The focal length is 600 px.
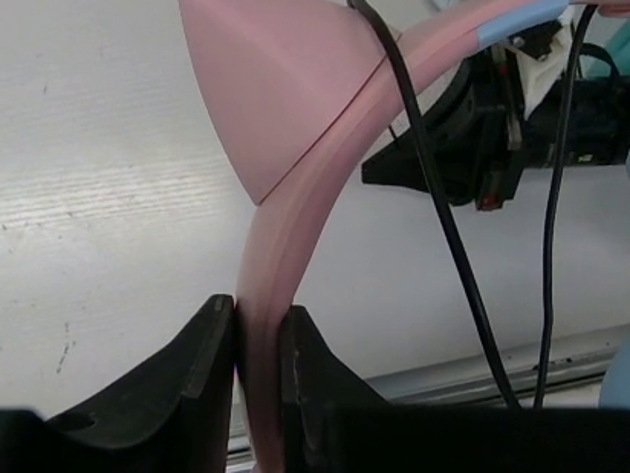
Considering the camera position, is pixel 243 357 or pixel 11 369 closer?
pixel 243 357

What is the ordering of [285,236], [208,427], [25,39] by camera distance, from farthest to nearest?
[25,39]
[285,236]
[208,427]

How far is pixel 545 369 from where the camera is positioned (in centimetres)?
50.9

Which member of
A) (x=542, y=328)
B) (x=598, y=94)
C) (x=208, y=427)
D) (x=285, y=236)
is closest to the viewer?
(x=208, y=427)

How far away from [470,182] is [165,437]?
37.2cm

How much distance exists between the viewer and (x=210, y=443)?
10.0cm

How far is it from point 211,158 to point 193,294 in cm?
10.8

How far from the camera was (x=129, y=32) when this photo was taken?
0.457 m

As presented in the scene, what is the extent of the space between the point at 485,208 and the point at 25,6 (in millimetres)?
373

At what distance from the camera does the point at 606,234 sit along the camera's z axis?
518mm

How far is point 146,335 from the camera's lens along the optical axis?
0.466 m

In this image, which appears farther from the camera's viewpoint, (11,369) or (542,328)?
(542,328)

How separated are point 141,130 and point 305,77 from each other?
1.203 ft

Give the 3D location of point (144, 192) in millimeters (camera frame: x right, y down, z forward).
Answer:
(-133, -35, 462)

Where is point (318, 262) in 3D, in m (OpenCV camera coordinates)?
(0.003, 0.021, 0.484)

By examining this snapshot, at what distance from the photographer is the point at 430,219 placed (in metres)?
0.497

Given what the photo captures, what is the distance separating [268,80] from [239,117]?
1.1cm

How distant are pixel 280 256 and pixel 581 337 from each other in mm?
466

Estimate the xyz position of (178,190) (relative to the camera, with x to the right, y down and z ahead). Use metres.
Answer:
(-0.107, -0.036, 0.466)

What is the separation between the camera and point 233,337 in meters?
0.134

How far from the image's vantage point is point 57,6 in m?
0.449

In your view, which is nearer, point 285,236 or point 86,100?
point 285,236

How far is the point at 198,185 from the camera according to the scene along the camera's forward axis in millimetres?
468
